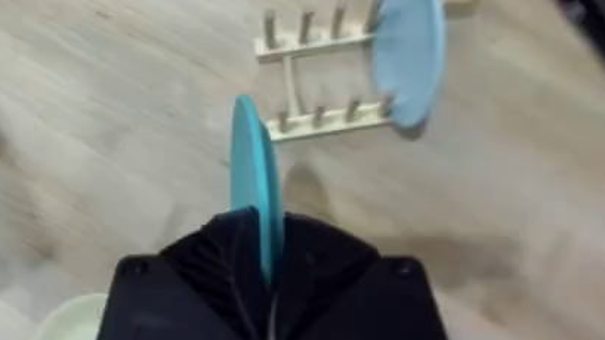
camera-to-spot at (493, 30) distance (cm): 44.9
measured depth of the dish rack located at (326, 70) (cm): 44.0
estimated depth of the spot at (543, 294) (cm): 41.9
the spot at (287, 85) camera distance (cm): 43.7
